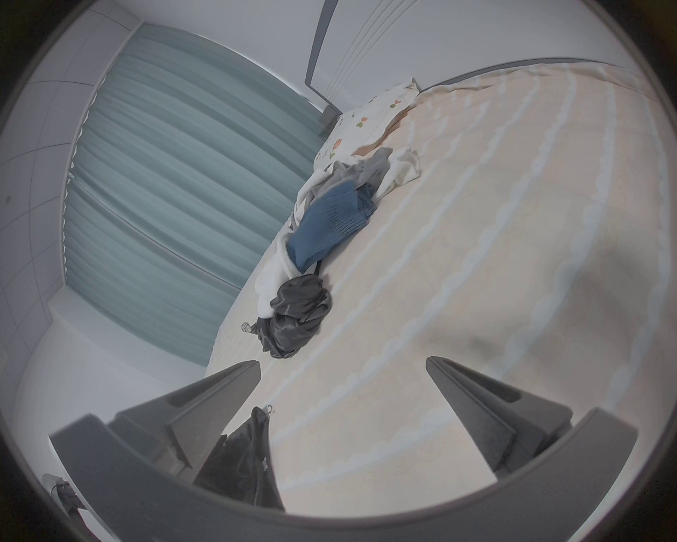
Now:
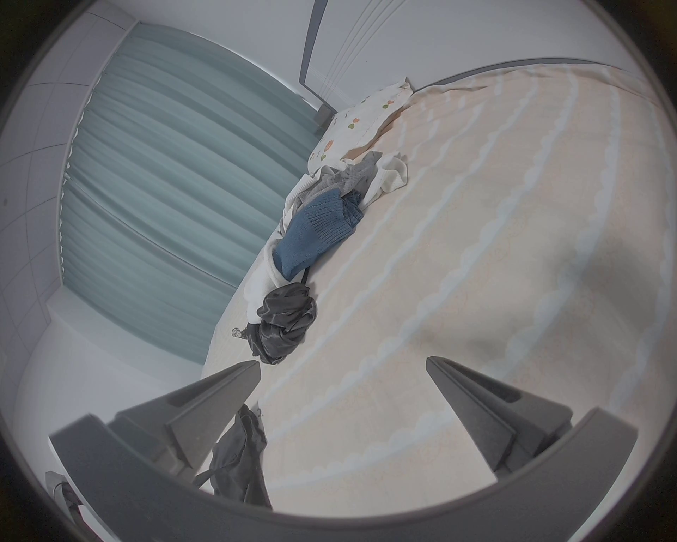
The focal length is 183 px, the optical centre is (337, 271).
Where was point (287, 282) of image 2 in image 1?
[300, 273]
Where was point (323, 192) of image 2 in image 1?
[338, 184]
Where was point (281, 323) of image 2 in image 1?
[296, 313]
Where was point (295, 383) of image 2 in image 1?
[310, 375]
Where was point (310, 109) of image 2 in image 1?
[315, 111]
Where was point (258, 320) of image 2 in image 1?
[270, 313]
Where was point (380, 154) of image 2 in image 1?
[390, 149]
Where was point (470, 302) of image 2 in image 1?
[493, 277]
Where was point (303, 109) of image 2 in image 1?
[308, 111]
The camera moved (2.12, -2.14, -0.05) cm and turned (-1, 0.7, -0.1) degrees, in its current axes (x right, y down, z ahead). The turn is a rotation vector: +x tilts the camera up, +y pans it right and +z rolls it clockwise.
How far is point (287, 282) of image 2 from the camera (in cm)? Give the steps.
Match in image 1: (300, 273)
Lens distortion: small
With the camera's turn undone = (300, 273) rotated by (1, -0.7, 0.1) degrees = (298, 270)
Parallax in y = 270 - 282 = -12 px
Pixels from centre = 270 - 271 = -1 px
Depth = (focal length · move down - pixels from centre · move ahead) / parallax = (183 · (-2.14) - (-1) · (-0.05)) / (-12) = (-391.62 - 0.05) / (-12) = -391.67 / (-12) = 32.6 cm
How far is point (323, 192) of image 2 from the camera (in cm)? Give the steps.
Match in image 1: (338, 184)
Lens distortion: small
With the camera's turn undone = (338, 184) rotated by (1, -0.7, 0.1) degrees = (336, 180)
Parallax in x = 336 - 323 = 13 px
Pixels from centre = 336 - 337 = -1 px
Depth = (focal length · move right - pixels from centre · move ahead) / parallax = (183 · 2.12 - (-1) · (-0.05)) / 13 = (387.96 - 0.05) / 13 = 387.91 / 13 = 29.8 cm
